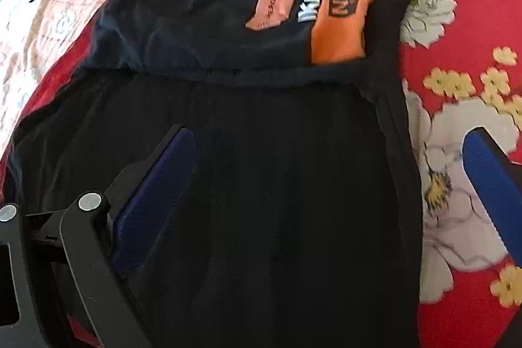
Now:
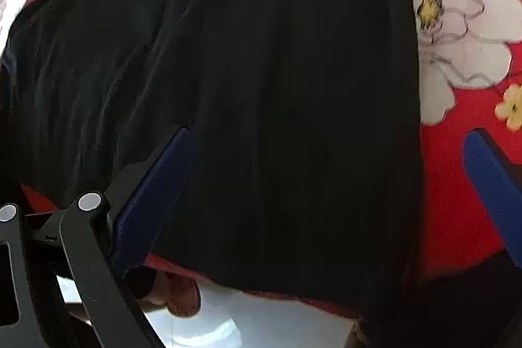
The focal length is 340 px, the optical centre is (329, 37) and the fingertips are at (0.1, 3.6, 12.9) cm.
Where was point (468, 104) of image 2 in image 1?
[466, 284]
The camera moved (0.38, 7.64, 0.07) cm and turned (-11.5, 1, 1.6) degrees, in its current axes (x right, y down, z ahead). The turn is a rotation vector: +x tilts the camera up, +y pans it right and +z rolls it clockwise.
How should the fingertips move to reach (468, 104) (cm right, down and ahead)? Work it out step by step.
In image 1: (466, 284)
Lens distortion: too large to triangulate
Depth by eye ≈ 18.2 cm
Right of the camera ≈ 8.0 cm
Down from the camera ≈ 3.9 cm
From the fingertips = (right, down, depth) − fingertips = (8.0, 3.9, 18.2) − (0.1, 3.6, 12.9) = (7.9, 0.3, 5.3) cm
Would the fingertips close on that exact spot? no
